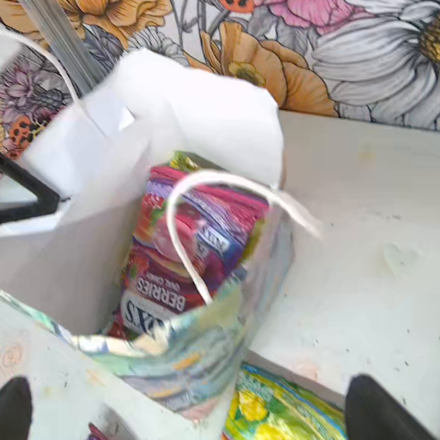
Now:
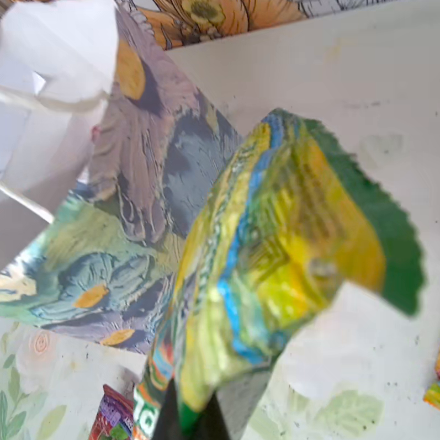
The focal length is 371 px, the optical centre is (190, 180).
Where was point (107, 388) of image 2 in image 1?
[93, 427]
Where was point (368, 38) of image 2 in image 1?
[395, 155]
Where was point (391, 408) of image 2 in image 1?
out of view
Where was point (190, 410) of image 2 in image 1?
on the gripper
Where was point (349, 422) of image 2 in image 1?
out of view
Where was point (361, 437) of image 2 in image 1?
out of view
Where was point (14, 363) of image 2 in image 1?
out of view
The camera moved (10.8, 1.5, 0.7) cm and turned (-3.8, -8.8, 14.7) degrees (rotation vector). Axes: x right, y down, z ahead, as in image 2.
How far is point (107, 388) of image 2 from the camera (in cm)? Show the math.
Match in image 1: (93, 427)
Lens distortion: small, but non-square pixels can throw off triangulation
Depth by eye ≈ 39.6 cm
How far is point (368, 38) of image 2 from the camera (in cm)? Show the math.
Match in image 1: (395, 155)
Lens distortion: small, but non-square pixels can throw off triangulation
Depth by eye ≈ 40.7 cm
